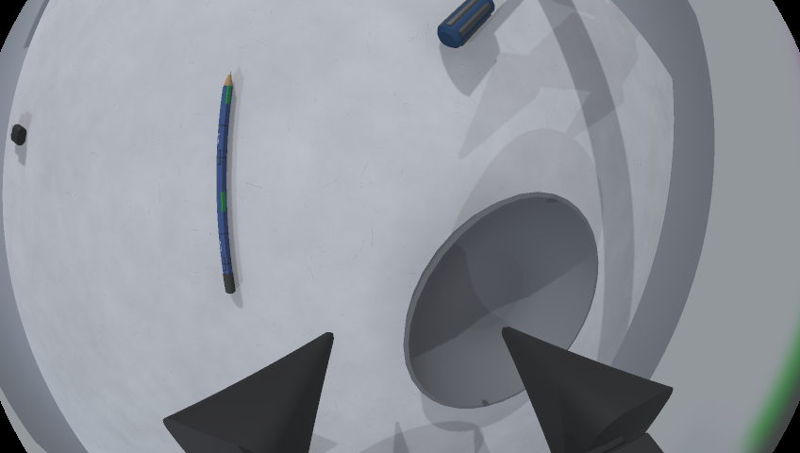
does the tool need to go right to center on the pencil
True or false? False.
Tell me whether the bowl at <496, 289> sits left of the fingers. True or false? False.
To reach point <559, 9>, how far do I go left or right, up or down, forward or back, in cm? 15.8 right, 24.4 up, 12.7 forward
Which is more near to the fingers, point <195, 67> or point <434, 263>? point <434, 263>
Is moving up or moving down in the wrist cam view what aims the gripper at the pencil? up
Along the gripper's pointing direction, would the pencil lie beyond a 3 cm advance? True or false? True.
